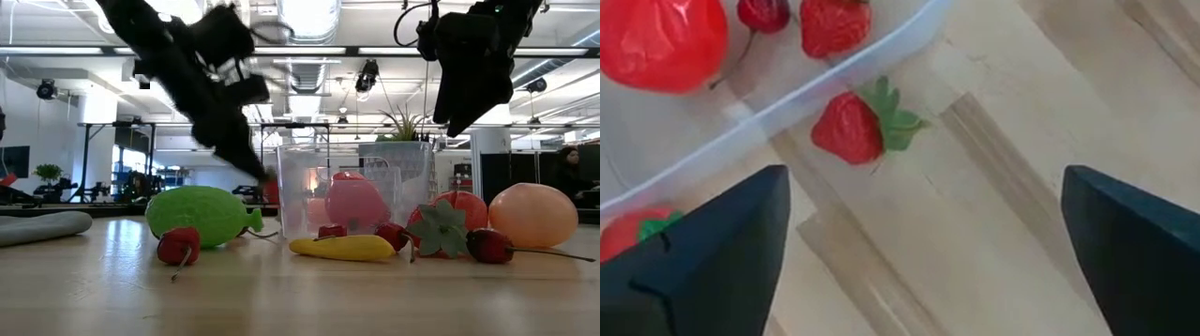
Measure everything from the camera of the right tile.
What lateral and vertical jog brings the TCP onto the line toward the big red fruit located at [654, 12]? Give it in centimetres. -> 10.1 cm left, 2.0 cm up
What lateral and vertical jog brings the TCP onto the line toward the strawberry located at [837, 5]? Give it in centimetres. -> 3.4 cm left, 1.8 cm up
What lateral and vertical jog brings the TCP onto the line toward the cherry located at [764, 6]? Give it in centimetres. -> 6.8 cm left, 1.5 cm up
